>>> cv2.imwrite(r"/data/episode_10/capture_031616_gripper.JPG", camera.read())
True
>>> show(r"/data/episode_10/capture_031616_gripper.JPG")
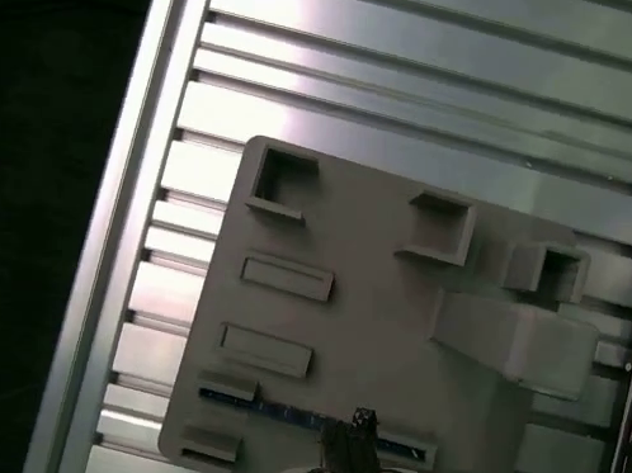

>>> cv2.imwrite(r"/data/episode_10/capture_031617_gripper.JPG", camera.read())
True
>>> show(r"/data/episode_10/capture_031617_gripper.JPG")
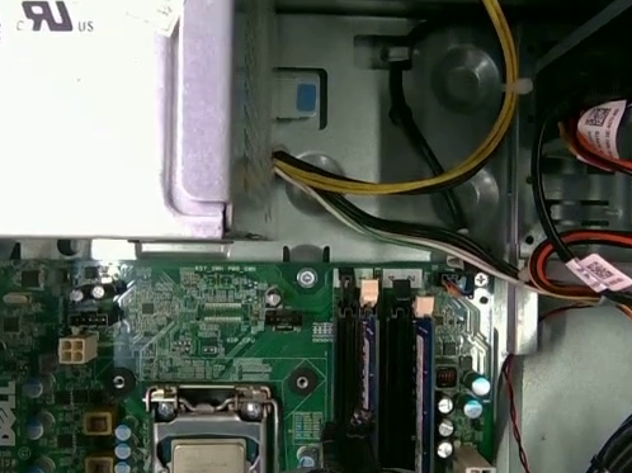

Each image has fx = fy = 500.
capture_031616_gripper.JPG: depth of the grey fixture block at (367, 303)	31 cm.
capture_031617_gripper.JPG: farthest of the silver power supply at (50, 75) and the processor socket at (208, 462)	The processor socket.
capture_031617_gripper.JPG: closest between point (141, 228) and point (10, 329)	Point (141, 228).
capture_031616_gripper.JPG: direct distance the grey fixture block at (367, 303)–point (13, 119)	111 cm.
